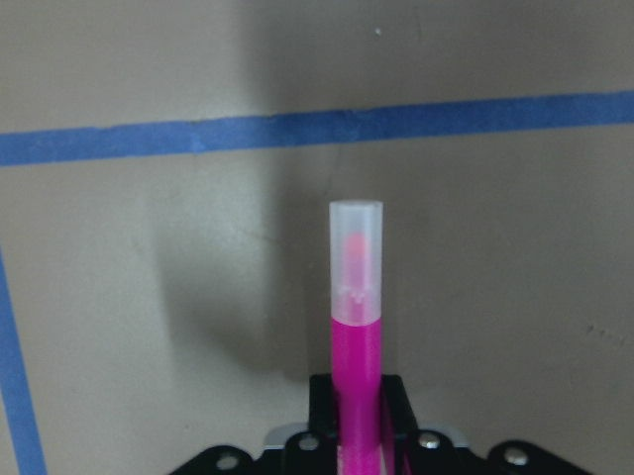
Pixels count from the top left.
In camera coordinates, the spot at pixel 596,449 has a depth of 7.0 inches.
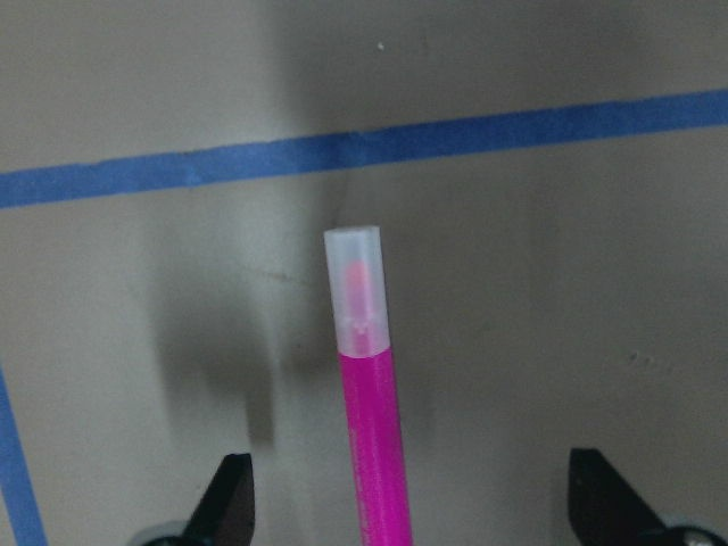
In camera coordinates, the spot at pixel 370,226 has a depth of 6.1 inches.
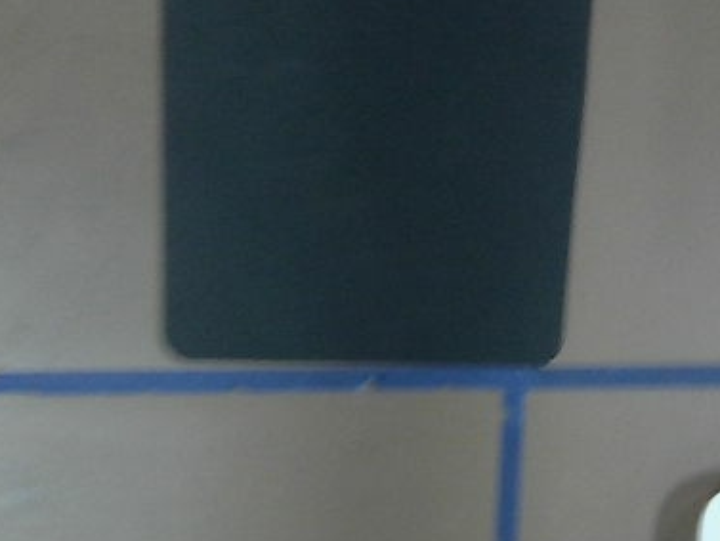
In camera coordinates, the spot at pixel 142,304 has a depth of 12.5 inches.
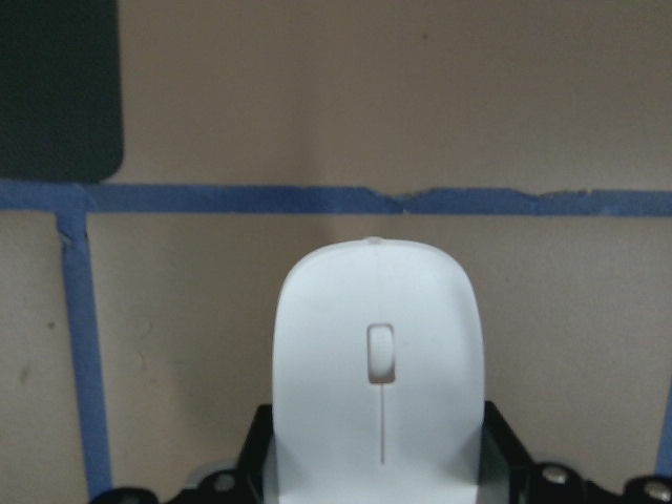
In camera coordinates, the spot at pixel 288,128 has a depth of 6.7 inches.
